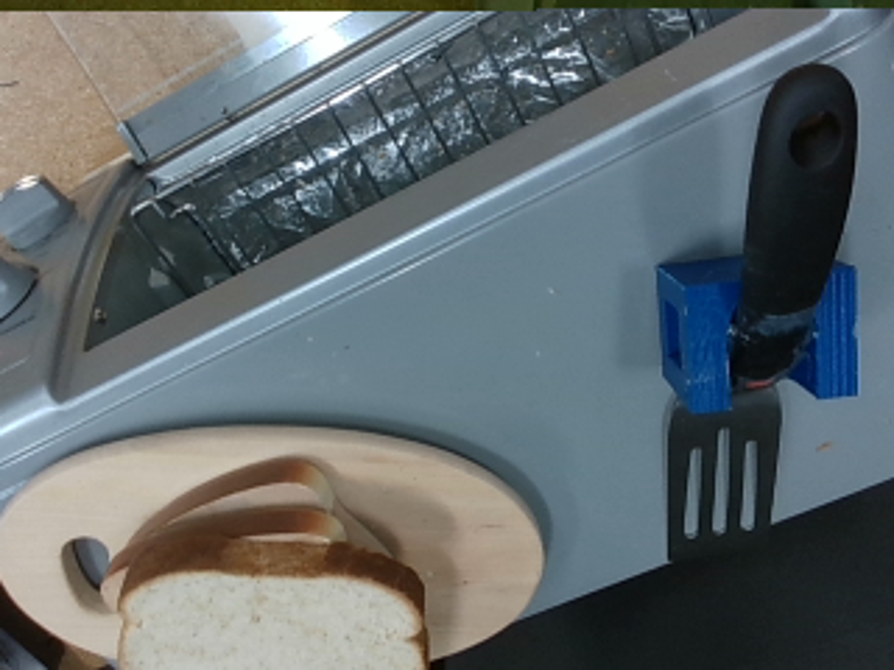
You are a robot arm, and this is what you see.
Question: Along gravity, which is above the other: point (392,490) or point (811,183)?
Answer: point (811,183)

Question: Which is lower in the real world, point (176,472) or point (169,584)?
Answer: point (176,472)

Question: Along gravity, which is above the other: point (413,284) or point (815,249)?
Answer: point (815,249)

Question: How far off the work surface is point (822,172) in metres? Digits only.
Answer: 0.060

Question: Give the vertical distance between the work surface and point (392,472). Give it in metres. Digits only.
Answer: 0.018

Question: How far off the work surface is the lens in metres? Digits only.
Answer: 0.258

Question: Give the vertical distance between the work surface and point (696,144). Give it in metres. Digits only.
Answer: 0.000

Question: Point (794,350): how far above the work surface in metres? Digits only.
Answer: 0.043

